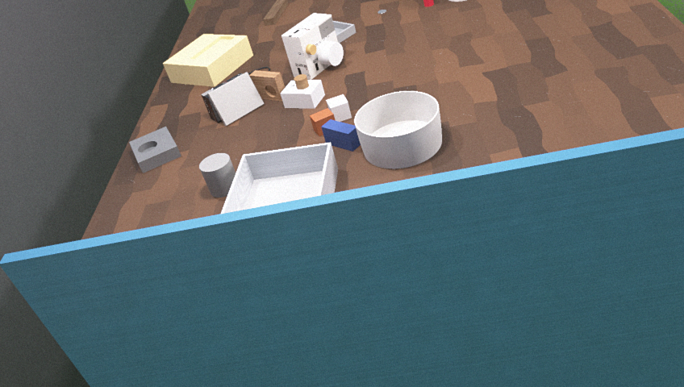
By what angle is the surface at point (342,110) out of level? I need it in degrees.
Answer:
90
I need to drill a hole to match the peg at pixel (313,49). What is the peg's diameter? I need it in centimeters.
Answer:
2.1
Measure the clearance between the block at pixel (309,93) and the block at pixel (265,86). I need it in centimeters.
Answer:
1.6
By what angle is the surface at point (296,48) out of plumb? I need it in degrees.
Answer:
0
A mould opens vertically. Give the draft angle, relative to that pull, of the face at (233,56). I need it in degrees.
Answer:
0
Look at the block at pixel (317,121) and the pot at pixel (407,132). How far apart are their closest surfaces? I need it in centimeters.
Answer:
7.7
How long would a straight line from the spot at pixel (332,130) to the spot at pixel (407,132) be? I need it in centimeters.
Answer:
12.7
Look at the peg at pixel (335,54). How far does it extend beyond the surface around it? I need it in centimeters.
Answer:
3.1
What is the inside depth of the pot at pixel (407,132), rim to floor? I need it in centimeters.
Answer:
5.6
